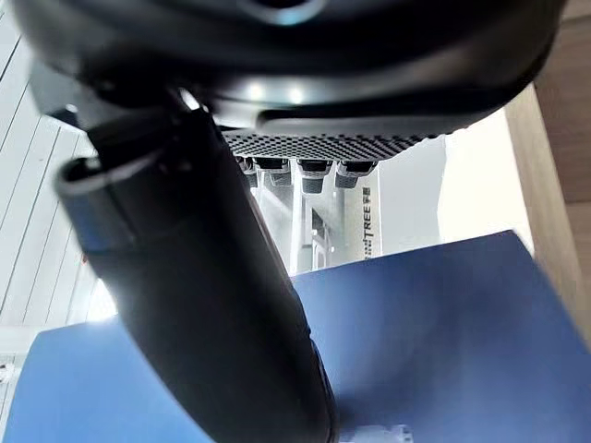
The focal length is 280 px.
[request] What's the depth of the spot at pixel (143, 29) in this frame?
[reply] About 4 cm.
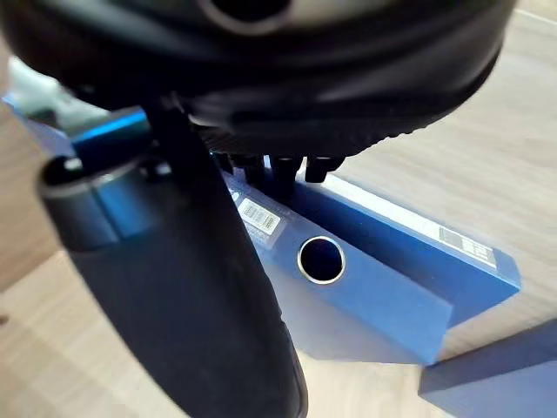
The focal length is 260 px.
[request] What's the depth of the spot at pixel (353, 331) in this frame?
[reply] About 12 cm.
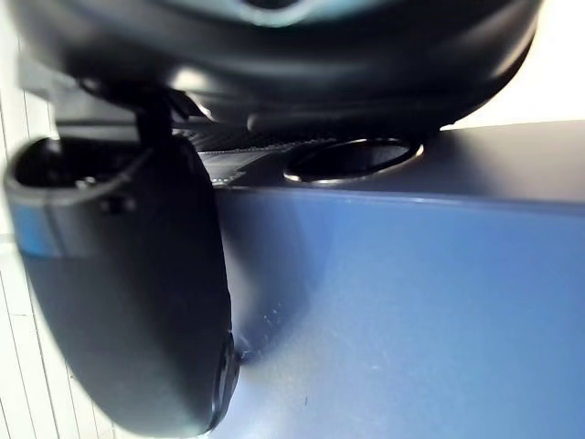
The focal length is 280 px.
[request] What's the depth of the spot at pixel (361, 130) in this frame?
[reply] About 6 cm.
